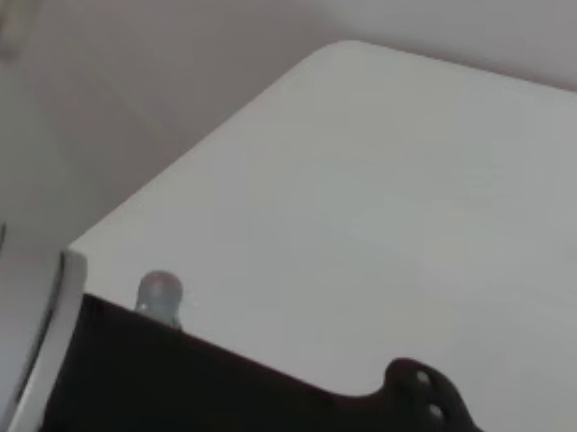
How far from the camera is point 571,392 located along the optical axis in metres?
0.49

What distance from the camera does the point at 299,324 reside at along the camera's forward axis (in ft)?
1.98

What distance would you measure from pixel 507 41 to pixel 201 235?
0.642 feet

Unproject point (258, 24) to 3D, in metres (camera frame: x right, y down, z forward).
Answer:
(-0.019, -0.122, 0.825)

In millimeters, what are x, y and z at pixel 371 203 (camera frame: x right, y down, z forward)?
(42, -7, 657)

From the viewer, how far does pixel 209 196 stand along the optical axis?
0.74 meters

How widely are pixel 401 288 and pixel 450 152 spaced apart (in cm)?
10.5

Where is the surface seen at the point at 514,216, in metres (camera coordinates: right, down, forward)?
(0.106, 0.000, 0.600)

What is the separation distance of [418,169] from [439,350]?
0.14m

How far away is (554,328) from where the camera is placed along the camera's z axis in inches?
20.62

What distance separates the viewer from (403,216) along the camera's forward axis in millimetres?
635

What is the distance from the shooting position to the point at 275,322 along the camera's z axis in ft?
2.02

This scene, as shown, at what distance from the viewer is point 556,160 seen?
2.021 feet

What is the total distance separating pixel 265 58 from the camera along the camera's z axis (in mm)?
853

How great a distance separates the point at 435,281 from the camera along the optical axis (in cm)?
58.0
